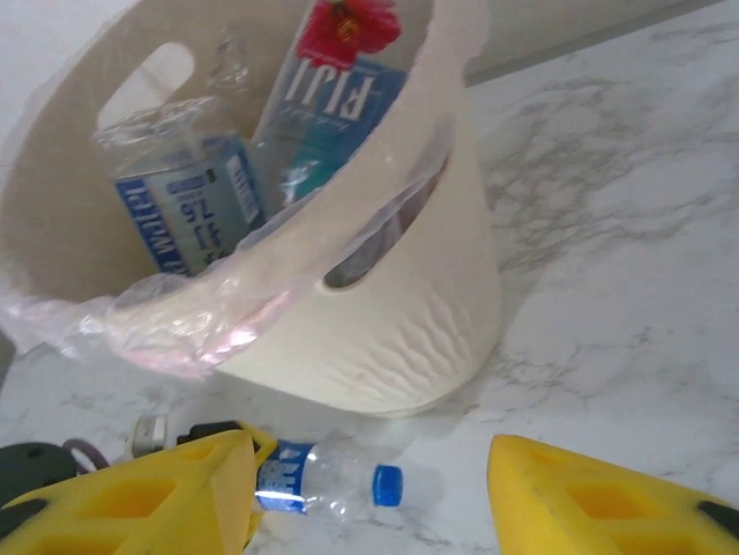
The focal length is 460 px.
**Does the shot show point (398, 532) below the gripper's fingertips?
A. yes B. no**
A

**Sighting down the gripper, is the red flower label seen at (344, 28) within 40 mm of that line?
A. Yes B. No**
B

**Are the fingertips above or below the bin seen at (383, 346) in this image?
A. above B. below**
B

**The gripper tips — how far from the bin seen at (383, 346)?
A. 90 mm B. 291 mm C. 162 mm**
C

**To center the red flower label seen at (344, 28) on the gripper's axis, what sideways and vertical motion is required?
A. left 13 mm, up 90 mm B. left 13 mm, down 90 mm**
A

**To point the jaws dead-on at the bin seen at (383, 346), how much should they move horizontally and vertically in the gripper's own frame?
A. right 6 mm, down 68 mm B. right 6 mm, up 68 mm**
A

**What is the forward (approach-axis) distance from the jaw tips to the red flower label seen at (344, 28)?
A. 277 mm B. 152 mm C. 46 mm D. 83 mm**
B

